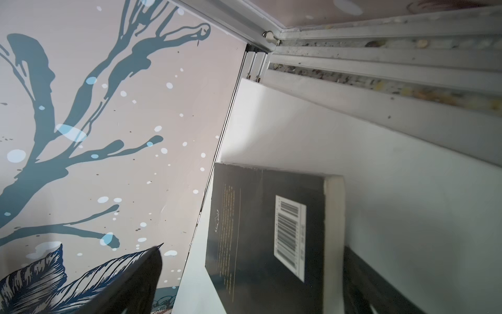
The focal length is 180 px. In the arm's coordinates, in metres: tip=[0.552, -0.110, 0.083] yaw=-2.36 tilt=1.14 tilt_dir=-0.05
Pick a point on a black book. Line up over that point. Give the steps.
Black book: at (274, 255)
Where the gripper would land: (286, 249)
Gap right in the picture ≈ -0.014 m
Gap up in the picture ≈ -0.006 m
Picture right, in the arm's axes = (cos(yaw), sin(yaw)) = (cos(-2.36), sin(-2.36)) = (-0.710, -0.704)
Picture up, in the arm's axes = (-sin(yaw), cos(yaw)) = (0.704, -0.710)
Move = gap right * picture right + gap up * picture up = -0.014 * (-0.710, -0.704) + (-0.006) * (0.704, -0.710) = (0.006, 0.014) m
Goal = tip + move = (0.552, -0.110) + (0.006, 0.014) = (0.558, -0.096) m
Length of the move = sqrt(0.006^2 + 0.014^2) = 0.015 m
Lined up already (within 0.02 m)? 0.015 < 0.02, so yes
